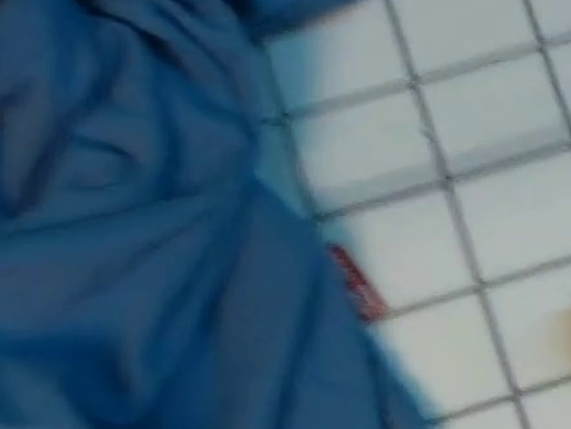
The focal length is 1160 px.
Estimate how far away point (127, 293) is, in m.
0.348
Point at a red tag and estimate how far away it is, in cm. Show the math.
Pixel: (365, 297)
Edge pixels: (333, 244), (378, 319)
Span in pixels = sqrt((378 - 333)**2 + (319 - 244)**2) = 87 px
Actual span ~ 3.0 cm
Depth = focal length * actual span / span in pixels = 1160 * 3.0 / 87 = 40.0 cm
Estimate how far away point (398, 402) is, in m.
0.374
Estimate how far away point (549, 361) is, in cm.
38.4
